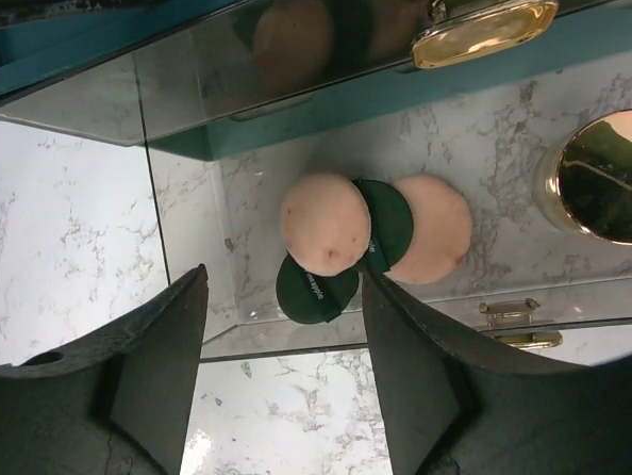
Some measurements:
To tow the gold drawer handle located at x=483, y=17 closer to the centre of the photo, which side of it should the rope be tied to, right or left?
left
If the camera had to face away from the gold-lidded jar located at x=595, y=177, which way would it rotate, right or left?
left
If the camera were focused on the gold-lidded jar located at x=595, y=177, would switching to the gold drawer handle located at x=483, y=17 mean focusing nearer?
yes
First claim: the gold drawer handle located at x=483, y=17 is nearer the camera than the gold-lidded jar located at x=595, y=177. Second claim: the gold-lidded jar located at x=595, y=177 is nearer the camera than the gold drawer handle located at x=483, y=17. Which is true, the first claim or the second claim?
the first claim
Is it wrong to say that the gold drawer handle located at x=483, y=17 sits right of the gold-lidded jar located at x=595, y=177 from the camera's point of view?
yes
